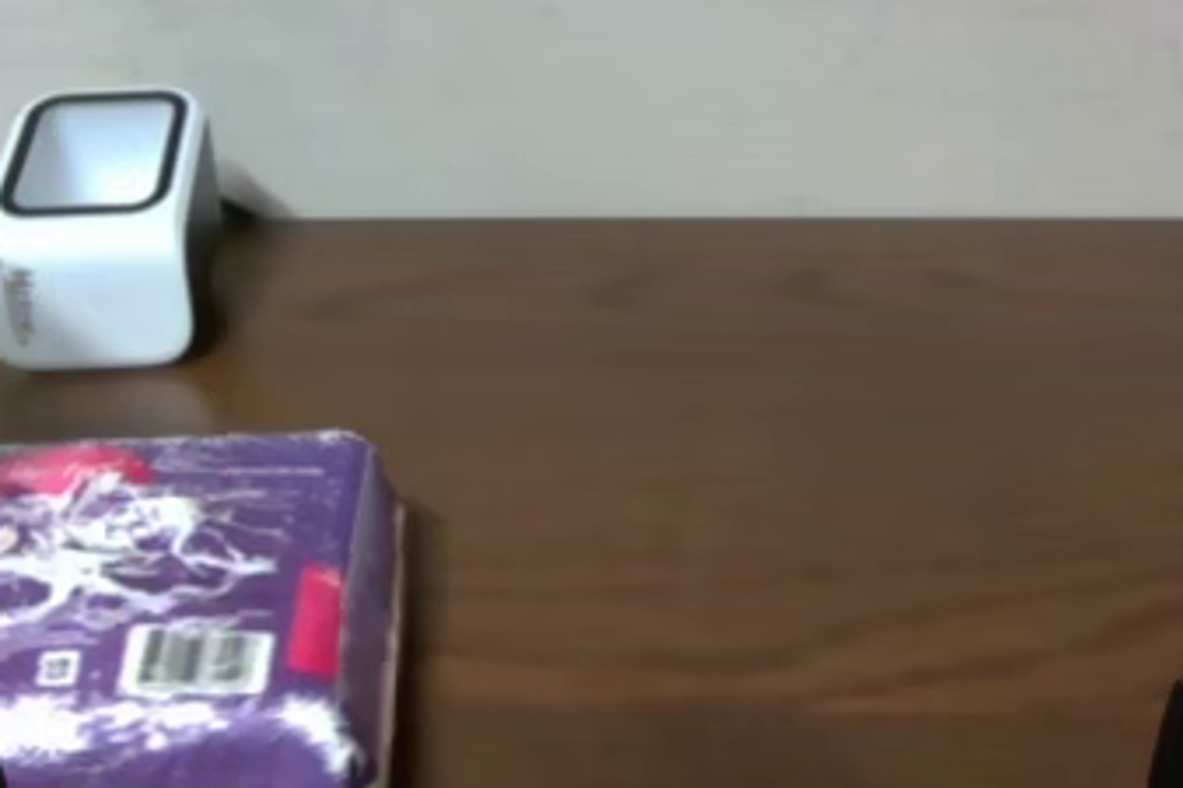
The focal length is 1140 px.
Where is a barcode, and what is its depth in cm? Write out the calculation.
Location: (194, 660)
Edge pixels: (127, 660), (267, 660)
Span in pixels = 267 - 127 = 140 px
Physical span ≈ 3.1 cm
Distance from the camera = focal length · physical span / span in pixels = 1140 · 3.1 / 140 = 25.2 cm
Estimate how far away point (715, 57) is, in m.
0.564
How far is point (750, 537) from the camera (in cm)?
37.6
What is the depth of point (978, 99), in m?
0.569
